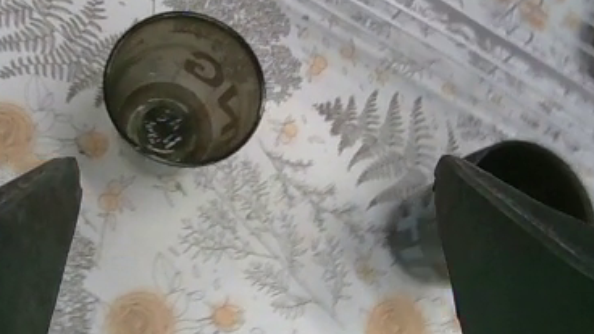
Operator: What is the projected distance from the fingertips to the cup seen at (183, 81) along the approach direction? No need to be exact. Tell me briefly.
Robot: Approximately 195 mm.
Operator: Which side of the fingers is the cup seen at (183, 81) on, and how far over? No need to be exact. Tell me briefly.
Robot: About 51 mm left, I think.
